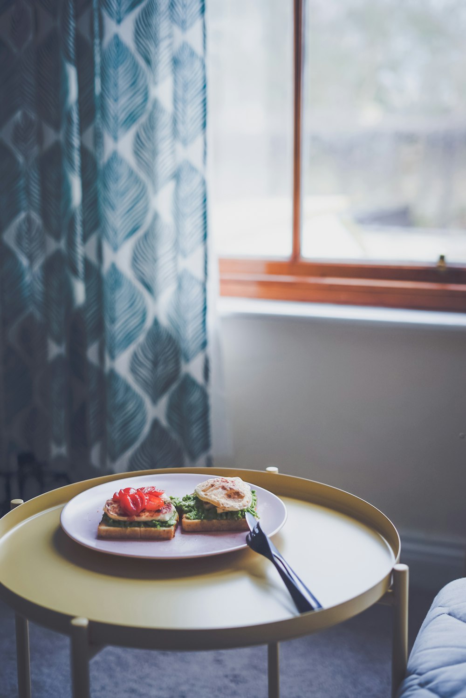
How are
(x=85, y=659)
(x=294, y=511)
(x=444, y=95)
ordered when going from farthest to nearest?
1. (x=444, y=95)
2. (x=294, y=511)
3. (x=85, y=659)

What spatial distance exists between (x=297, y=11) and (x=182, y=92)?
41cm

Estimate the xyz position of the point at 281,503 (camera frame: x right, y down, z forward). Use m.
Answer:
(0.08, 0.26, 1.20)

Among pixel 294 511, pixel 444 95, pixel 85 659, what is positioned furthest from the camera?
pixel 444 95

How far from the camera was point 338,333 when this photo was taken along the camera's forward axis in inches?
78.8

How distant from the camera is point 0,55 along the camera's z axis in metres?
2.05

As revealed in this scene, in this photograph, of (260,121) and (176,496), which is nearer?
(176,496)

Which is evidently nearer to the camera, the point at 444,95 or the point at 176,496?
the point at 176,496

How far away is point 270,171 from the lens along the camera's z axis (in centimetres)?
214

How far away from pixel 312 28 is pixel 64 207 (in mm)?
874

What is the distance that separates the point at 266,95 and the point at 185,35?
327 millimetres

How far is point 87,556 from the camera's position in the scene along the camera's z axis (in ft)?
3.54

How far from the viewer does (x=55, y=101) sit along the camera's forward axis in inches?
79.1

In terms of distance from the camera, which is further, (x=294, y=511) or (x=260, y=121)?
(x=260, y=121)

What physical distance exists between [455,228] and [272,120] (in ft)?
2.05

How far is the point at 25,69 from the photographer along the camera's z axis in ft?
6.66

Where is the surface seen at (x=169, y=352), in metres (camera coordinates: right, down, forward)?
(-0.19, 0.01, 2.05)

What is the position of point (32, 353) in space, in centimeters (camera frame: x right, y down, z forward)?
(-63, 2, 220)

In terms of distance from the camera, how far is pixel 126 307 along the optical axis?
2029 millimetres

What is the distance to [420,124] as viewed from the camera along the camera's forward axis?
197cm

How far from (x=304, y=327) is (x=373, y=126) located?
0.61 metres

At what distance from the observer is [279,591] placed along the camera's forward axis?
981 millimetres

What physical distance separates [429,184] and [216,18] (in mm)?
800
